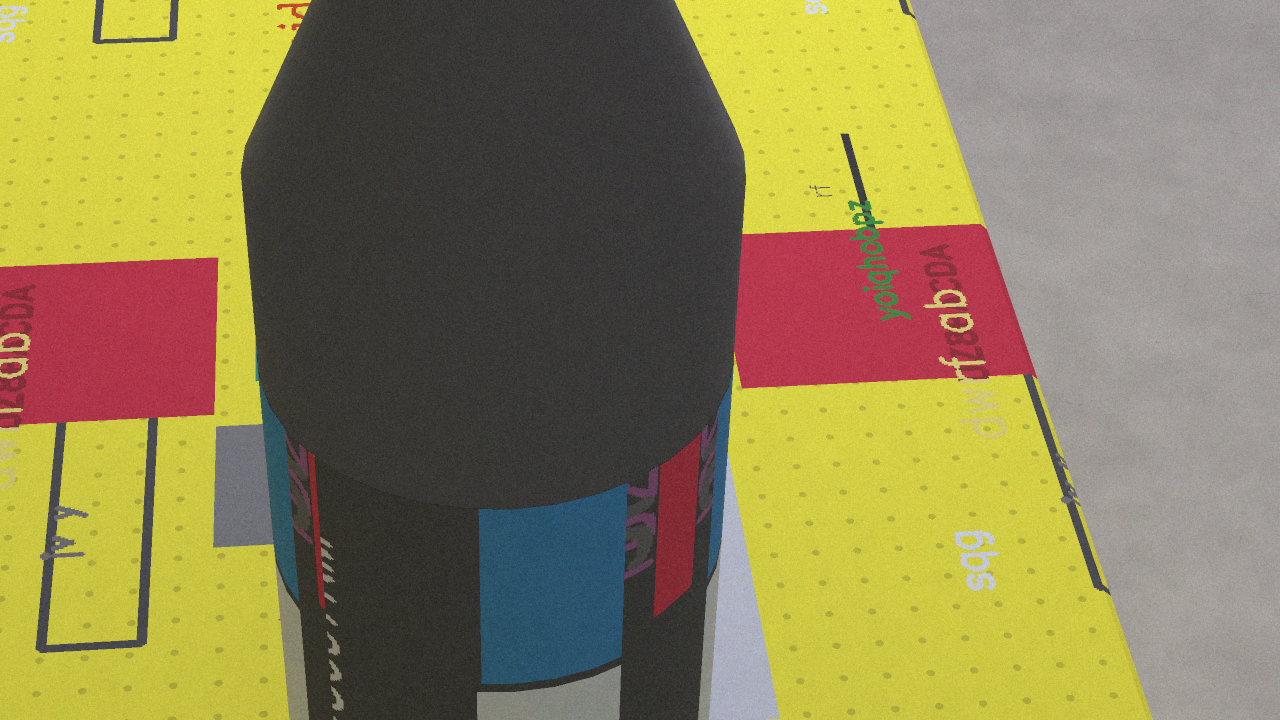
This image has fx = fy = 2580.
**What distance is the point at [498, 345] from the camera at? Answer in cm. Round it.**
Approximately 36 centimeters.

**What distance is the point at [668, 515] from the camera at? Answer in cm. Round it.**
Approximately 40 centimeters.

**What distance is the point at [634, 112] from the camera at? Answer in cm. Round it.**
Approximately 36 centimeters.

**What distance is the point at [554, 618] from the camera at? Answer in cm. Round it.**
Approximately 40 centimeters.

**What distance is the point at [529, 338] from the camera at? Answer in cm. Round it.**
Approximately 36 centimeters.

